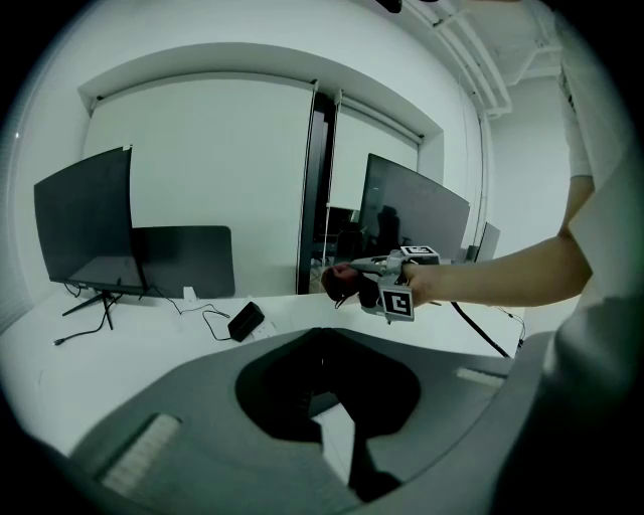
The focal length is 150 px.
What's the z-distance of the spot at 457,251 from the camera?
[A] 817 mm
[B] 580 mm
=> B
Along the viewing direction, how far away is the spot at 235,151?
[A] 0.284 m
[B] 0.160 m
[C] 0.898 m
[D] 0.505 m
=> D
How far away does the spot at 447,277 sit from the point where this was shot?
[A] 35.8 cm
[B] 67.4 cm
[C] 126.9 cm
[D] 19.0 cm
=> D
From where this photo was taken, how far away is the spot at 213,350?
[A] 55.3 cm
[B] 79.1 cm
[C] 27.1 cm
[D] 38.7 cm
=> C
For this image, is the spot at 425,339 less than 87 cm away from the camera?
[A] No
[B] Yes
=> B
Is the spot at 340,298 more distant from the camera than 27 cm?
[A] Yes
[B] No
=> A
